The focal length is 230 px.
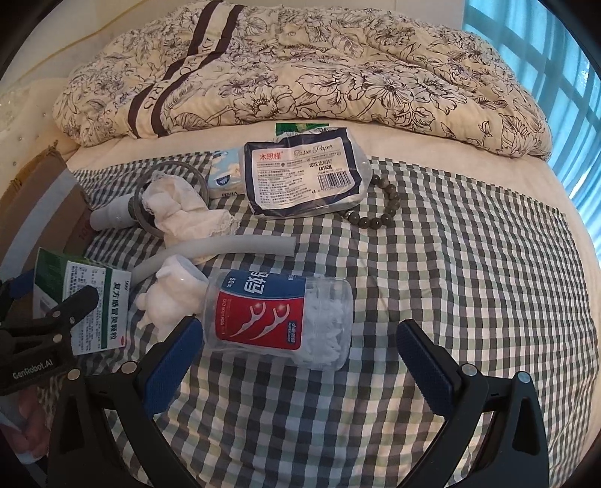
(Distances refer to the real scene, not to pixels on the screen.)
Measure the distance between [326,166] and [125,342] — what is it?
267 millimetres

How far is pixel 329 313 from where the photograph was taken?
127 millimetres

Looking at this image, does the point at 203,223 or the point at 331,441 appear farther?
the point at 203,223

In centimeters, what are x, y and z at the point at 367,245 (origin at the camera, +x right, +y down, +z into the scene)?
(6.3, -0.6, 21.1)

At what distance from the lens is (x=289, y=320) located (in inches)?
4.80

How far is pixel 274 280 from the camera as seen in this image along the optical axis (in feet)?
0.446

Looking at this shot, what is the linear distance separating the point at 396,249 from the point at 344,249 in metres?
0.050

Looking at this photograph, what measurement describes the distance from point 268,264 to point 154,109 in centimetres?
46.8

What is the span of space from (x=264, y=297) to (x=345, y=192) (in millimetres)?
137

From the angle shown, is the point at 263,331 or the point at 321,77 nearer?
the point at 263,331

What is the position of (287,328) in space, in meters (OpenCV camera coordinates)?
(-0.007, 0.041, 0.121)

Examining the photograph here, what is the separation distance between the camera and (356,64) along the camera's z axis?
0.342m

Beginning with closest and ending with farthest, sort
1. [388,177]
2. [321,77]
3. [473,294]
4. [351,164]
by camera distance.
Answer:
[473,294] < [351,164] < [388,177] < [321,77]

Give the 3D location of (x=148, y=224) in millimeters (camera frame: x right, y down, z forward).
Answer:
(-152, -28, 195)

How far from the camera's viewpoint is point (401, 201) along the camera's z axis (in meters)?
0.235

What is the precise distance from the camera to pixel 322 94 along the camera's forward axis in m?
0.309

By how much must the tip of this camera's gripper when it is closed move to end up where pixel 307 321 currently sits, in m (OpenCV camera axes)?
(0.003, 0.001, -0.006)

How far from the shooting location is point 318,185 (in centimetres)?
22.0

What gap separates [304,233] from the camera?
22.1 centimetres

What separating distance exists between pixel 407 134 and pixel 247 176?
0.284 m

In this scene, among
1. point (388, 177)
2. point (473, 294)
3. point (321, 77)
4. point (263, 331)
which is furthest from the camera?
point (321, 77)

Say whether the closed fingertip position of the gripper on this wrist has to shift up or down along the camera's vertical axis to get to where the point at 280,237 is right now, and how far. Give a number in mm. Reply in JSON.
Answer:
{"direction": "up", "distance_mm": 50}

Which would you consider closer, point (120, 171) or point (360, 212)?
point (360, 212)

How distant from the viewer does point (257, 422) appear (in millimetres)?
131

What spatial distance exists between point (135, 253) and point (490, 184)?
0.481 metres

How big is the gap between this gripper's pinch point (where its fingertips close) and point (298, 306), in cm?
0.9

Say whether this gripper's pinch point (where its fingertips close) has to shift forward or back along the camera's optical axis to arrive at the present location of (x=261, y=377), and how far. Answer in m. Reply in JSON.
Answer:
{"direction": "forward", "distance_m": 0.020}
